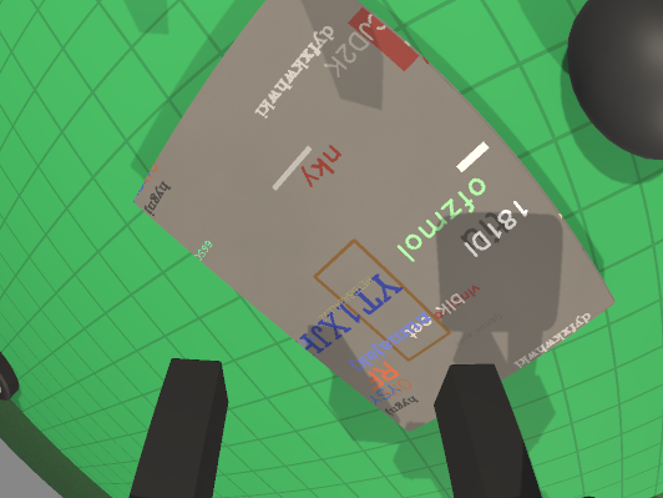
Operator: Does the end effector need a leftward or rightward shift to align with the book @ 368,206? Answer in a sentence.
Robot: To grasp the book @ 368,206, the jaws have to slide right.
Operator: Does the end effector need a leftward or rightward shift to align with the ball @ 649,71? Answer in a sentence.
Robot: To grasp the ball @ 649,71, the jaws have to slide right.
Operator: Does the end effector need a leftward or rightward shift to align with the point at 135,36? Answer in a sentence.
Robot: To grasp the point at 135,36, the jaws have to slide left.
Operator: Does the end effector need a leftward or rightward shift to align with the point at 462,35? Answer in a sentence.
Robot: To grasp the point at 462,35, the jaws have to slide right.
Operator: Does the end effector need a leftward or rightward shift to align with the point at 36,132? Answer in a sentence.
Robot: To grasp the point at 36,132, the jaws have to slide left.
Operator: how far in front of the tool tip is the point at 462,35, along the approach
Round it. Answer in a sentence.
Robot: Along the gripper's pointing direction, the point at 462,35 lies ahead of the fingertips by 10 centimeters.
